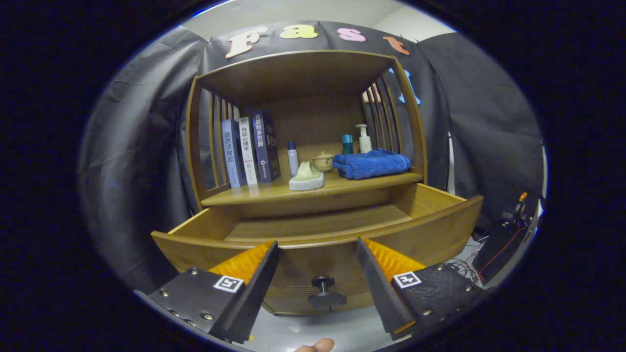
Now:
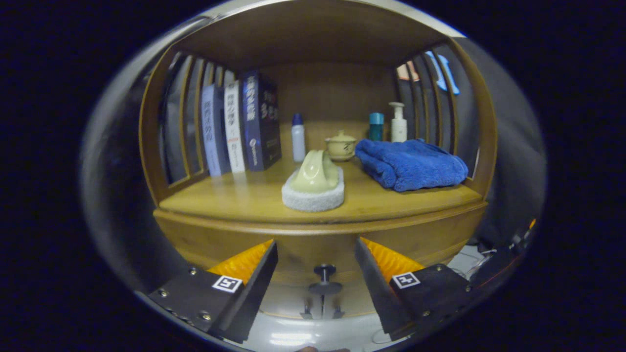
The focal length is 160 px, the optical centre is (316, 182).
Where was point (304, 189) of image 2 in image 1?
[302, 179]
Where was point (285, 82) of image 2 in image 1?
[279, 116]
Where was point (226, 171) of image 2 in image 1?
[243, 183]
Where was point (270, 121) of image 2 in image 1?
[272, 147]
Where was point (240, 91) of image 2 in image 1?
[251, 125]
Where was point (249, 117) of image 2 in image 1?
[259, 144]
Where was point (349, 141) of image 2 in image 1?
[329, 157]
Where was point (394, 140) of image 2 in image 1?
[361, 152]
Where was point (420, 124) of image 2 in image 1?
[379, 138]
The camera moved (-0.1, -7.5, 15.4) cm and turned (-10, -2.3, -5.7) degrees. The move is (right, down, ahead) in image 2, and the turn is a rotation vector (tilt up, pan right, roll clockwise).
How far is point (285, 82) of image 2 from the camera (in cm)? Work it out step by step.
Match in image 1: (279, 116)
Lens distortion: too large to triangulate
Depth by eye ≈ 40.2 cm
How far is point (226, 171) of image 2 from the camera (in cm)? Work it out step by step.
Match in image 1: (243, 183)
Lens distortion: too large to triangulate
Depth by eye ≈ 35.3 cm
